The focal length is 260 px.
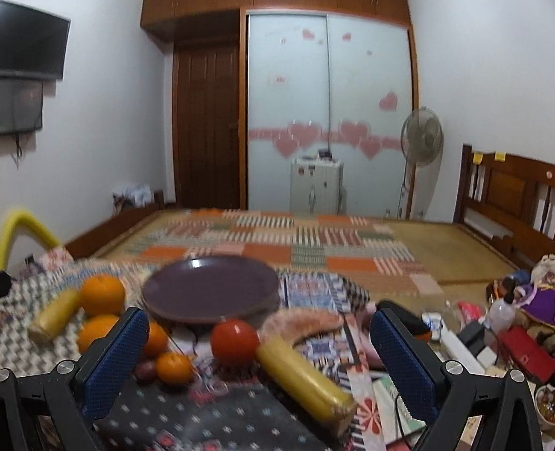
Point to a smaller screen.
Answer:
(13, 107)

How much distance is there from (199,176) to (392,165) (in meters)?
2.046

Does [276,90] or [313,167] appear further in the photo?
[276,90]

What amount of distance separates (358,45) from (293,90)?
0.745m

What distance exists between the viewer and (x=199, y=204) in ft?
9.786

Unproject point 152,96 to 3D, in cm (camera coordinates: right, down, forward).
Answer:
(-128.9, -138.6, 232.1)

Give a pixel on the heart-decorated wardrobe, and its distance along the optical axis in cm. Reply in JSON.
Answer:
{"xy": [328, 112], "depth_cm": 206.4}

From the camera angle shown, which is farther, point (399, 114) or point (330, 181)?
point (399, 114)

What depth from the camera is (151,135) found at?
243.0cm

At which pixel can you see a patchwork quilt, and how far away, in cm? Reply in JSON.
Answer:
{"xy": [287, 246], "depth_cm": 103.8}

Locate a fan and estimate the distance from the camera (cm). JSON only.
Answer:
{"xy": [422, 137], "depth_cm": 156.6}

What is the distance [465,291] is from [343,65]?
6.558 feet

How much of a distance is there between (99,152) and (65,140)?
1.269 ft

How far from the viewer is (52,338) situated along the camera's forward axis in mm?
210

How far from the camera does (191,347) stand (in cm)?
25.4

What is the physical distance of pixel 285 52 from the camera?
1.922 meters

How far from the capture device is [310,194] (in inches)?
74.93

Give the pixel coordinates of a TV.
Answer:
(16, 39)

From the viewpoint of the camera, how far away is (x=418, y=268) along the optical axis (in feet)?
2.835

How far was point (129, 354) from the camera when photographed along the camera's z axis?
83 mm

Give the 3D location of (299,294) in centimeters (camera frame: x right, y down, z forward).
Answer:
(3.3, 10.0, 37.2)
